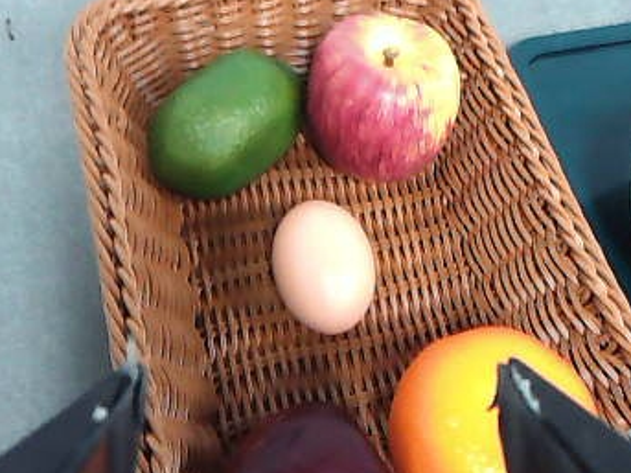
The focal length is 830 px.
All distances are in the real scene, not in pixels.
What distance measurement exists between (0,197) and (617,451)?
360 mm

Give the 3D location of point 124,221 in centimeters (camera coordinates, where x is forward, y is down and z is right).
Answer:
(33.1, -0.6, -7.5)

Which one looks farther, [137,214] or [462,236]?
[462,236]

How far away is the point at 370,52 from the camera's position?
1.191ft

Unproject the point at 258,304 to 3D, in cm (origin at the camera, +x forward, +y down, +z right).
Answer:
(37.8, 3.0, -2.6)

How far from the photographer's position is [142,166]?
377 millimetres

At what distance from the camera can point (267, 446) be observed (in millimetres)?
295

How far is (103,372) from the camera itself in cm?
36.9

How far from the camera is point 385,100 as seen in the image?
1.162 feet

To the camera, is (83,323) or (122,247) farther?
(83,323)

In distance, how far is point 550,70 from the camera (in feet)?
1.539

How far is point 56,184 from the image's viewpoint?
40.9cm

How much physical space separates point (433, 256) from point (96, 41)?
18.4 cm

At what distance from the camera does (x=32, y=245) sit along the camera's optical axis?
1.291ft

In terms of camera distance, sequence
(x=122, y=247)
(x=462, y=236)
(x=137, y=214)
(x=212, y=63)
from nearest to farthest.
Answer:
(x=122, y=247) < (x=137, y=214) < (x=212, y=63) < (x=462, y=236)

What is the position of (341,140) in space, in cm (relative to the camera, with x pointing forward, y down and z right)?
(37.3, -4.3, 1.2)

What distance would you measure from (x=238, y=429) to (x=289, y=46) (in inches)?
7.48

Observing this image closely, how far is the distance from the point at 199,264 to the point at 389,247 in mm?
89

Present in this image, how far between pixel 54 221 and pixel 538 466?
1.087 feet

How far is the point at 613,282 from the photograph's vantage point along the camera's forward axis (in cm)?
34.0

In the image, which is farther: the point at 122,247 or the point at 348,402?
the point at 348,402

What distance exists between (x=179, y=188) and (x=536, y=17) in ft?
0.823

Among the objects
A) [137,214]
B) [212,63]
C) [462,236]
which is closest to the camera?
[137,214]
